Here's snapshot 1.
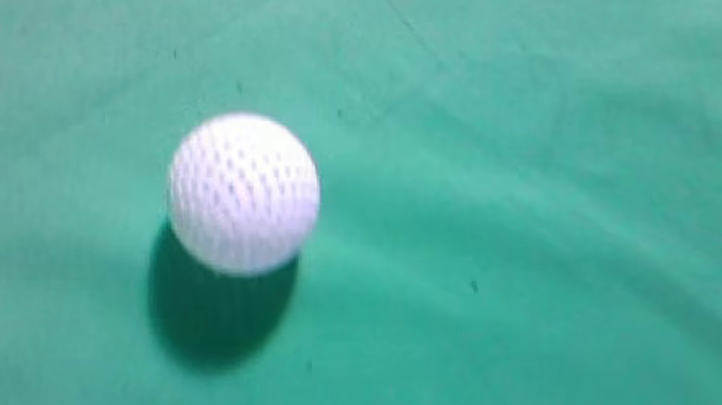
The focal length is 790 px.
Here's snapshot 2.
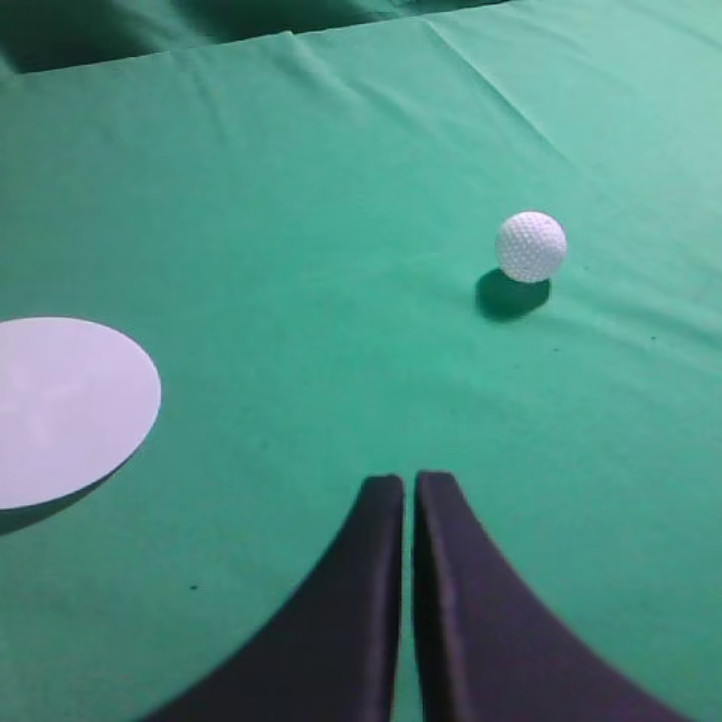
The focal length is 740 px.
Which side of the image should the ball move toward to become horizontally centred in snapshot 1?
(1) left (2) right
2

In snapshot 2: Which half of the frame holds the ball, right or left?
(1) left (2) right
2

